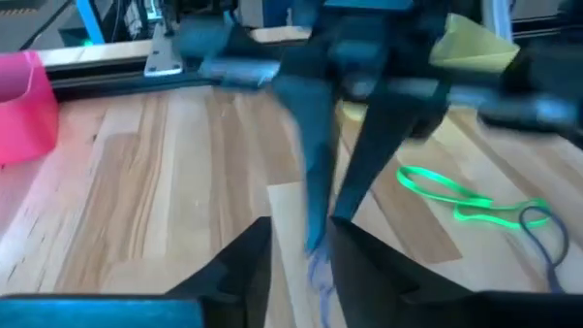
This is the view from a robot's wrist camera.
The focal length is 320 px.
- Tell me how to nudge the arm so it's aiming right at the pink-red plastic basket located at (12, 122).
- The offset is 25.9 cm left and 0.4 cm up.
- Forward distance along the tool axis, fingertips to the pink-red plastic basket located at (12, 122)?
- Close to 19.5 cm.
